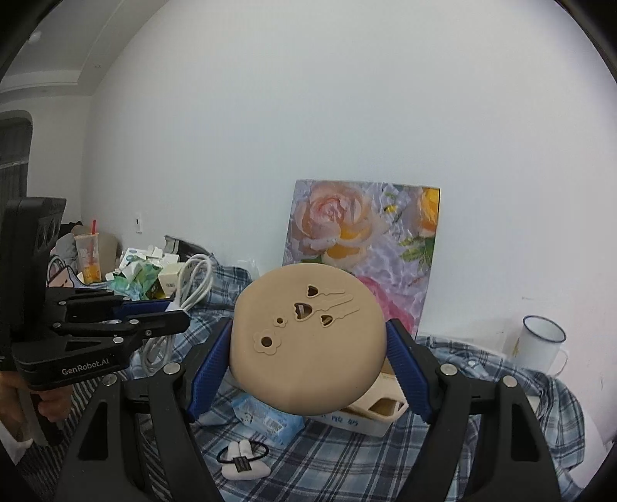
- which of the spot at column 397, row 97 and the spot at column 190, row 93 does the camera see from farther away
Return JSON.
- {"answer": "spot at column 190, row 93"}
- Judging by depth only, is the spot at column 354, row 75 nearer to the viewer than the spot at column 134, row 132? Return JSON.
- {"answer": true}
- How far is the spot at column 259, row 418 away from the spot at column 285, row 376 (cm)? Return JSON.
- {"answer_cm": 18.6}
